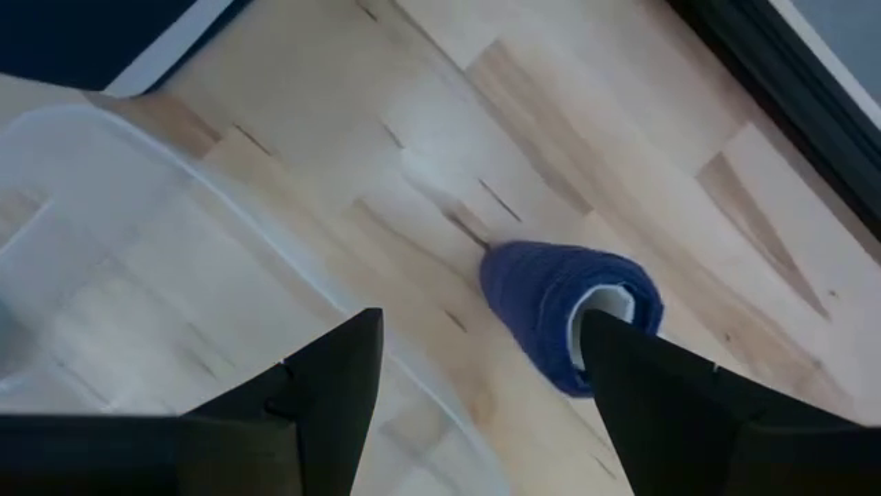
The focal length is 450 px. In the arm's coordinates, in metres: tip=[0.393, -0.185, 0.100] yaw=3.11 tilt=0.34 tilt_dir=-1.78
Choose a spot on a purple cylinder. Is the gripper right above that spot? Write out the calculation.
Purple cylinder: pixel (565, 310)
Where the gripper would land: (450, 283)
Offset right in the image ≈ 0.021 m
Offset up in the image ≈ 0.003 m
Image right, in the arm's axes = (cos(yaw), sin(yaw)) = (cos(3.11), sin(3.11)) = (-1.000, 0.032)
Image up, in the arm's axes = (-sin(yaw), cos(yaw)) = (-0.032, -1.000)
Move = offset right × image right + offset up × image up = 0.021 × (-1.000, 0.032) + 0.003 × (-0.032, -1.000) = (-0.021, -0.002) m
Target = tip + move = (0.393, -0.185) + (-0.021, -0.002) = (0.372, -0.187) m
Distance to move = √((-0.021)² + (-0.002)²) = 0.021 m
Lined up (within 0.02 m)? 0.021 ≥ 0.02, so no
